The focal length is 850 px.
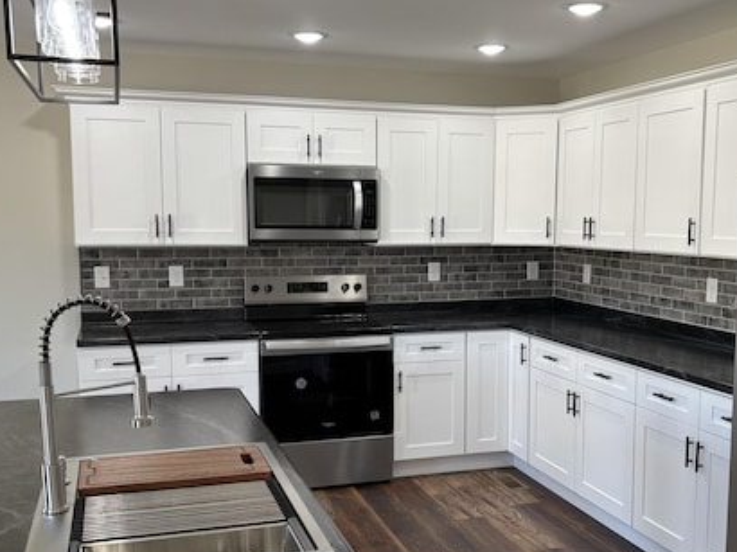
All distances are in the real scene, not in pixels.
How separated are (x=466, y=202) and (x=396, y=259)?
0.58 metres

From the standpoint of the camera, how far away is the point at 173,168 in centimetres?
460

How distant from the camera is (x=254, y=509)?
1.90m

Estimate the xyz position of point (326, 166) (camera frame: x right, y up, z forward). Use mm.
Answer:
(-230, 605, 4764)

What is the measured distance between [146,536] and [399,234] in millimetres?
3363

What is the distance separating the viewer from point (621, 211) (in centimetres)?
425

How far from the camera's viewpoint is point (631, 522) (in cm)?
370

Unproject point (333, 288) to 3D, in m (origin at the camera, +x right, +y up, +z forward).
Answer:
(-0.21, -0.08, 5.12)

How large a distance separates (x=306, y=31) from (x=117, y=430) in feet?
7.49

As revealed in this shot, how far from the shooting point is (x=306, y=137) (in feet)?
15.6

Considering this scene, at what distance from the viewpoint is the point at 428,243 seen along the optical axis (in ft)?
16.5

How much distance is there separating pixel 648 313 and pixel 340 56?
7.30 ft

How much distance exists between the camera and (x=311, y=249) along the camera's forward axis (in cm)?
510

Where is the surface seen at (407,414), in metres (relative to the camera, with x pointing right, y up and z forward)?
(0.22, -0.77, 4.72)

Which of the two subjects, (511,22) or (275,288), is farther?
(275,288)

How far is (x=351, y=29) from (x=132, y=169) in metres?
1.38

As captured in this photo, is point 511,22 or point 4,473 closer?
point 4,473

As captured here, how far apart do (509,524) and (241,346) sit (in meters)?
1.63

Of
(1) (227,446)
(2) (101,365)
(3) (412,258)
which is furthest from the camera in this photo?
(3) (412,258)

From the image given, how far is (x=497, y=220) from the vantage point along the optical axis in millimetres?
5099

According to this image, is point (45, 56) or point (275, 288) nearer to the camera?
point (45, 56)

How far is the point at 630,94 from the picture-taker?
4157mm

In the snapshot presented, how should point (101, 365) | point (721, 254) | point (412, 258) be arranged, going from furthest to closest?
1. point (412, 258)
2. point (101, 365)
3. point (721, 254)
